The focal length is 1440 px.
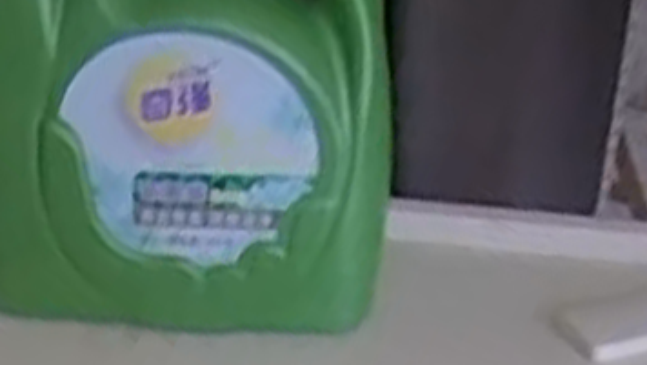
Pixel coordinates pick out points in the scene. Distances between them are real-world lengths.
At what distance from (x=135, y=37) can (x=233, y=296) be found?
17.2cm

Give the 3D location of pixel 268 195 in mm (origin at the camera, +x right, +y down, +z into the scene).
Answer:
(-32, 7, 841)

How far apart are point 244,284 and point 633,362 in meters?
0.24

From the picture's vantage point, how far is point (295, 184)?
841 mm

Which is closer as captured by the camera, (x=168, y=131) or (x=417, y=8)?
(x=168, y=131)

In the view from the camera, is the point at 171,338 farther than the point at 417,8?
No

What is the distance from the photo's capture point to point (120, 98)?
0.82 m

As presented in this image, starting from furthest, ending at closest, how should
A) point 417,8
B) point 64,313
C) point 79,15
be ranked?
point 417,8 > point 64,313 > point 79,15

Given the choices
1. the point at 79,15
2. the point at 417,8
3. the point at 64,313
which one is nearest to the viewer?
the point at 79,15

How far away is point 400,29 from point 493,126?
0.14 metres

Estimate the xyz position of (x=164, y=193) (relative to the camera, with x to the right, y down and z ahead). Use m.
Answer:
(-0.093, 0.006, 0.840)

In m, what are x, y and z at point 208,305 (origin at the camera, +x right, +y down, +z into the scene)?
(-0.070, 0.075, 0.871)

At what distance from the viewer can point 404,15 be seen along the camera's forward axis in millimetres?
1318

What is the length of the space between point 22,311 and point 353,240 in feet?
0.70

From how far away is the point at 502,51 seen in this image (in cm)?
131.3

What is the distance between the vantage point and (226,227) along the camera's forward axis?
849 mm

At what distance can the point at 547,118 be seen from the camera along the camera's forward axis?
1.37 metres

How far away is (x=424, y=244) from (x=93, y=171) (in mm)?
253

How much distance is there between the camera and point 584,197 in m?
1.48

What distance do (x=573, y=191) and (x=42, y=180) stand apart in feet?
2.41

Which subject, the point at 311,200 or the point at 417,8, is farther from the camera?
the point at 417,8

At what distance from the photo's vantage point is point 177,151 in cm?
82.9

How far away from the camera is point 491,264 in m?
0.98
